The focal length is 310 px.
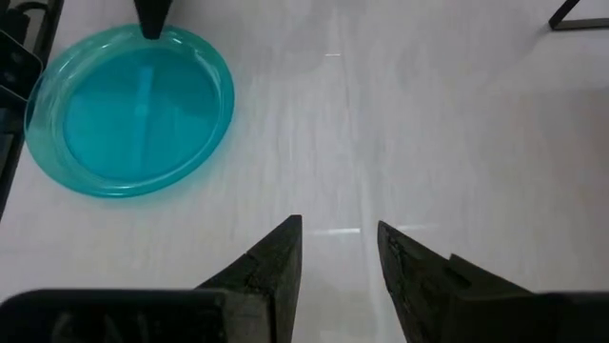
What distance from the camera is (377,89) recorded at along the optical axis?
0.269 meters

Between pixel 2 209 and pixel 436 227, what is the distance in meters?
0.320

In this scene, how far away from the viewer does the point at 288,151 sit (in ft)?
0.810

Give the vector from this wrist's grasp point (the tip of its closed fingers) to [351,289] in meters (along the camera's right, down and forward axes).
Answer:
(0.020, 0.061, 0.102)

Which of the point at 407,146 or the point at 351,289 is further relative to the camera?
the point at 407,146

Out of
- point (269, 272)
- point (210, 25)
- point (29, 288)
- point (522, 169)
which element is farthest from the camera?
point (210, 25)

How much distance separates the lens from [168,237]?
8.70 inches

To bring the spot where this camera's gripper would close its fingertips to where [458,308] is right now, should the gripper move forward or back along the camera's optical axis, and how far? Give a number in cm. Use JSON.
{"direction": "back", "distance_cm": 5.3}

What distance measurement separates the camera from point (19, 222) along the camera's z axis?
8.74 inches

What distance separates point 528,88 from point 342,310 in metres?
0.252

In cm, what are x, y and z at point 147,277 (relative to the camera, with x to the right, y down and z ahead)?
(-10.9, 7.2, 21.1)

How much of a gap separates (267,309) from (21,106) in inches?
11.80

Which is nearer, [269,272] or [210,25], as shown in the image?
[269,272]

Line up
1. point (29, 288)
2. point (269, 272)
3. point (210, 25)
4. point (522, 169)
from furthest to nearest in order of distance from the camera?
point (210, 25) > point (522, 169) > point (29, 288) > point (269, 272)

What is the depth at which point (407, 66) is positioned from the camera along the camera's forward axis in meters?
0.279

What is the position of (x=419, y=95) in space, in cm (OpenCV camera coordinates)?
(9.8, -6.7, 26.8)

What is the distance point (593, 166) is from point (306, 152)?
233mm

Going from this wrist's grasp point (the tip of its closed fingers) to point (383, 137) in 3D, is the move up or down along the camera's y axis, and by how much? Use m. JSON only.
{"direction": "up", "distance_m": 0.047}

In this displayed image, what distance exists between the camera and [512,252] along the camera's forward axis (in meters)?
0.223

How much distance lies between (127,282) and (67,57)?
0.630ft

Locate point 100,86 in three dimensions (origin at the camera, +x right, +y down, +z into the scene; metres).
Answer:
(-0.175, -0.073, 0.259)

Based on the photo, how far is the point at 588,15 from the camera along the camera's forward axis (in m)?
0.305

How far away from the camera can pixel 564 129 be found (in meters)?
0.261

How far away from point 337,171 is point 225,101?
10.7 centimetres

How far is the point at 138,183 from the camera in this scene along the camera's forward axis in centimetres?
22.5

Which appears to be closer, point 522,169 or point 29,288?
point 29,288

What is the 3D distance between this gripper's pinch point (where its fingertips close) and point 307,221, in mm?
120
